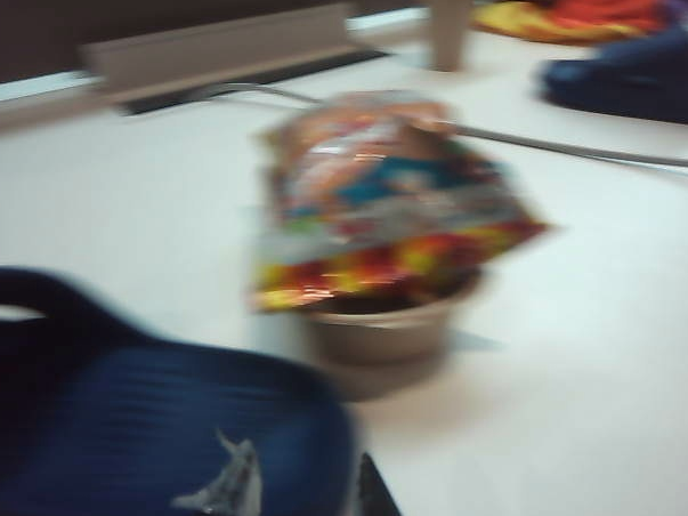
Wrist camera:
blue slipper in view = True
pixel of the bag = 382,206
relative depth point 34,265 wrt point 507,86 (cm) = -26.7
